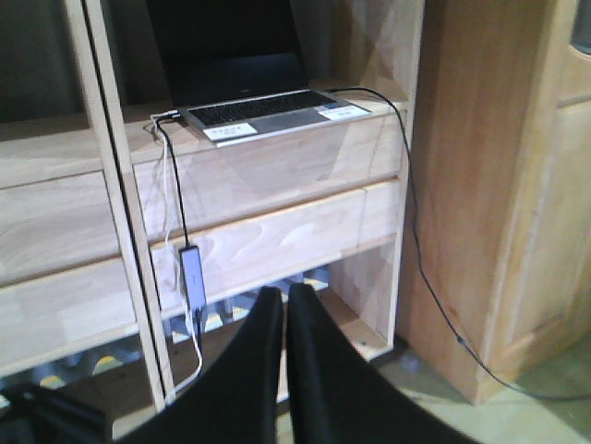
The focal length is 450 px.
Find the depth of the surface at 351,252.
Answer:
1.02 m
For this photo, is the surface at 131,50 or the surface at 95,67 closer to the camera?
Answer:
the surface at 95,67
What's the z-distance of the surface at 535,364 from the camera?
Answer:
1.29 m
